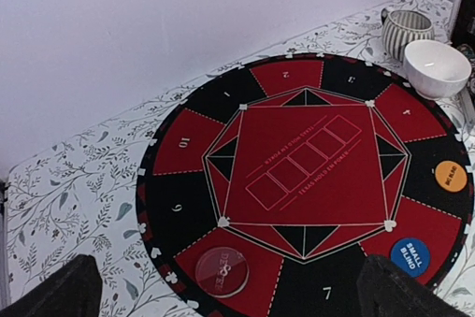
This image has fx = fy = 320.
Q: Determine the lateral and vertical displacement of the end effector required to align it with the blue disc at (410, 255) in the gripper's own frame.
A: 20.3 cm right, then 18.3 cm down
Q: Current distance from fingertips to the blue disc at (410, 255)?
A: Approx. 30.6 cm
